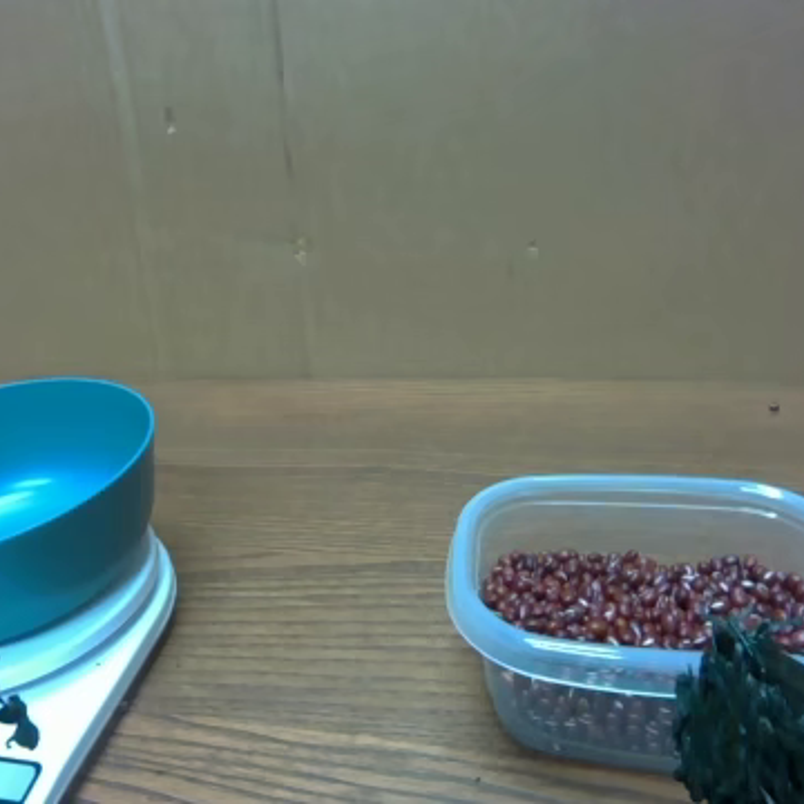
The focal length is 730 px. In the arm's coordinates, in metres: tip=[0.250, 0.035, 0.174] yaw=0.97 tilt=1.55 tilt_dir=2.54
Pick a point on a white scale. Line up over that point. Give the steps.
White scale: pixel (70, 668)
Spot straight below the gripper: below the picture
Gap right in the picture ≈ -0.136 m
Gap up in the picture ≈ 0.161 m
Picture right, in the arm's axes = (cos(yaw), sin(yaw)) = (cos(0.97), sin(0.97)) = (0.565, 0.825)
Picture up, in the arm's axes = (-sin(yaw), cos(yaw)) = (-0.825, 0.565)
Move = gap right × picture right + gap up × picture up = -0.136 × (0.565, 0.825) + 0.161 × (-0.825, 0.565) = (-0.210, -0.021) m
Target = tip + move = (0.250, 0.035) + (-0.210, -0.021) = (0.040, 0.014) m
Length of the move = √((-0.210)² + (-0.021)²) = 0.211 m
Lined up before moving (within 0.02 m)? 0.211 ≥ 0.02, so no
